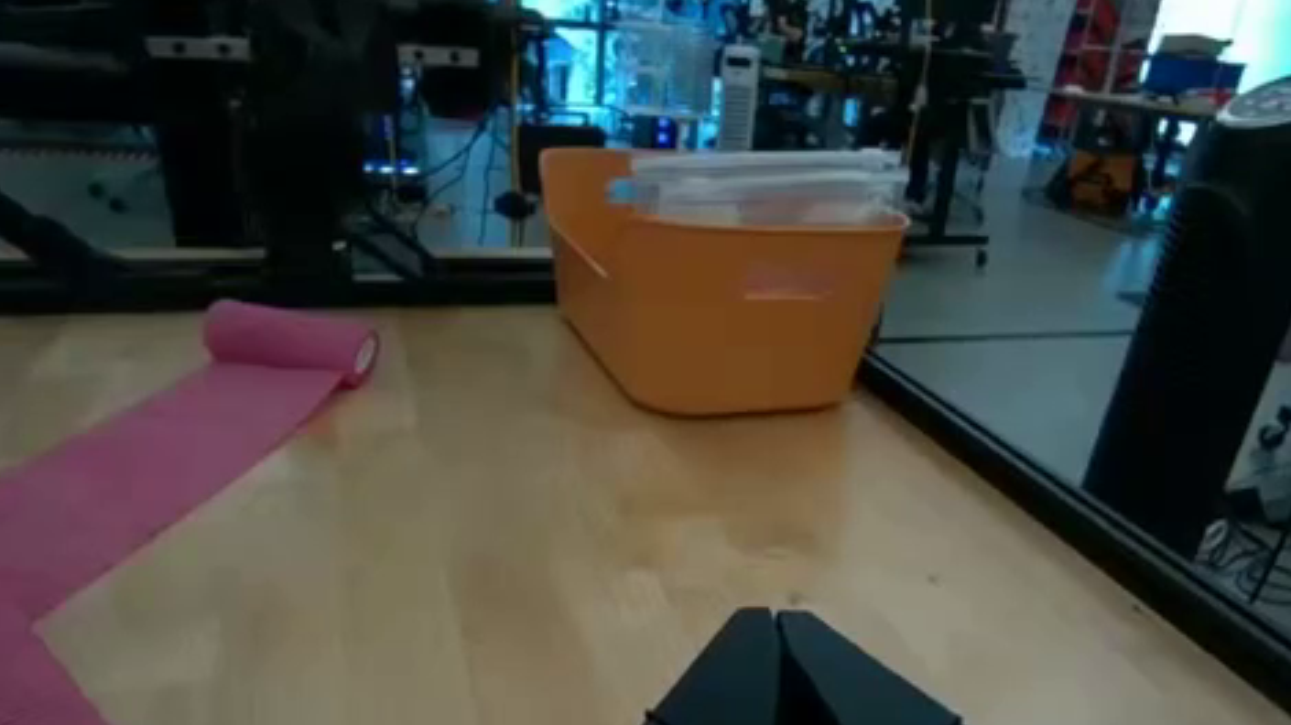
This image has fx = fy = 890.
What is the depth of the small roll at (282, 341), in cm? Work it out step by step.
Actual size ≈ 10.7 cm
Opposite edges: (204, 327), (374, 358)
Apparent size = sqrt((374 - 204)^2 + (358 - 327)^2) = 173 px
Distance = focal length * actual size / apparent size = 890 * 10.7 / 173 = 55.0 cm
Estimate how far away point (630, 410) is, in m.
0.546
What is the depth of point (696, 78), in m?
3.782
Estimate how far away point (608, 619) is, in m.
0.361
